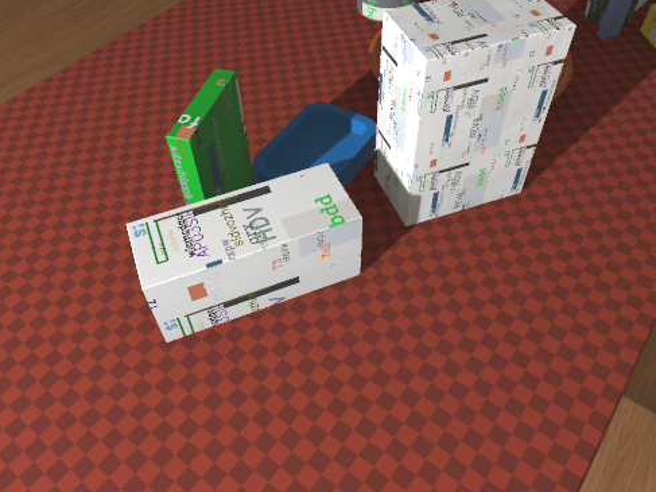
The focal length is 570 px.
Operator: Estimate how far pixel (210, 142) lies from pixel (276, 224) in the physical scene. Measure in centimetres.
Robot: 8 cm
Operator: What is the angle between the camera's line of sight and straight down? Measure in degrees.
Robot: 39 degrees
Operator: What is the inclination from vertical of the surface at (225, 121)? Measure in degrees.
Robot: 0 degrees
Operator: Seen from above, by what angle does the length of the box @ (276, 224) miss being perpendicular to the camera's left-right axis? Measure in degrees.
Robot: 69 degrees
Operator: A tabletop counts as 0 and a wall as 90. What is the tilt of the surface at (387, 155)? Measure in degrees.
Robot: 90 degrees
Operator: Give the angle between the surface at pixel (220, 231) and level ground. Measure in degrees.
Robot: 0 degrees
